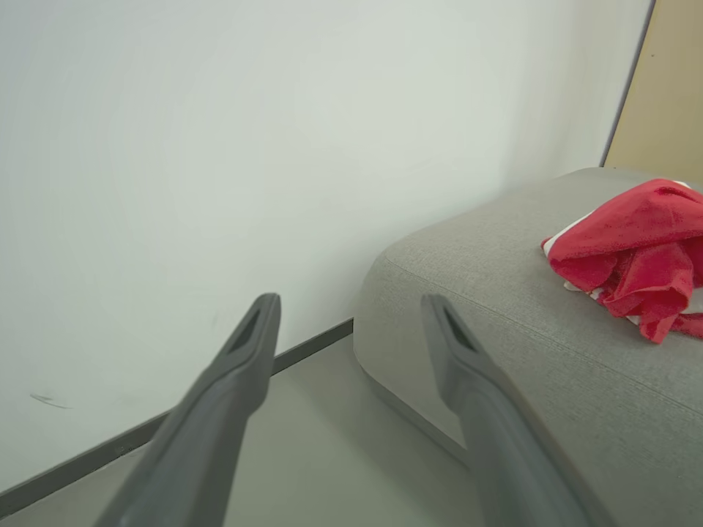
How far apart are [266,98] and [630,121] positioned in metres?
1.832

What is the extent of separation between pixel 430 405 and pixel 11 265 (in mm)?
628

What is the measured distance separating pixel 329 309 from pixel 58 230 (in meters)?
0.550

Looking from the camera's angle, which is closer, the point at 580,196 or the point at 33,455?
the point at 33,455

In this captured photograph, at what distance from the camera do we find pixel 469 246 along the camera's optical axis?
23.07 inches

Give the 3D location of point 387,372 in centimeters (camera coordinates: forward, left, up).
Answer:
(62.9, -6.4, -19.6)

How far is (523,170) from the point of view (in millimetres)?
1236

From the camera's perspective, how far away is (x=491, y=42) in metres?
0.883

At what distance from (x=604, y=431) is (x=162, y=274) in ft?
2.139

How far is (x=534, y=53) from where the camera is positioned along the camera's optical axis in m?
1.018

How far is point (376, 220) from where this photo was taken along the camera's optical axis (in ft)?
2.827

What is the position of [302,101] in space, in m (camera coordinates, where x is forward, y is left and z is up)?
(0.633, 0.086, 0.284)

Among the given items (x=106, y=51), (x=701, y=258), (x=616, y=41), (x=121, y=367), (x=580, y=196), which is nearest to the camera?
(x=701, y=258)

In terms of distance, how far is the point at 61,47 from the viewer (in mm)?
419

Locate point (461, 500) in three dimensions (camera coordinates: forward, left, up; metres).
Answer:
(0.579, -0.188, -0.405)

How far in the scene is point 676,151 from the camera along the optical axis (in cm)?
151.8

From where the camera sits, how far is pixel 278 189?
0.669 meters

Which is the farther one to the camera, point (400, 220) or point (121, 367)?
point (400, 220)

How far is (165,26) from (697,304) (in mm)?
728

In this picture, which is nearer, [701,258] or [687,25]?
[701,258]

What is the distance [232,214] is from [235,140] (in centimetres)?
12.3

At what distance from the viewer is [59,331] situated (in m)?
0.524

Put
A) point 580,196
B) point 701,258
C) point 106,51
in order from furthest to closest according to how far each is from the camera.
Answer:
point 580,196
point 106,51
point 701,258
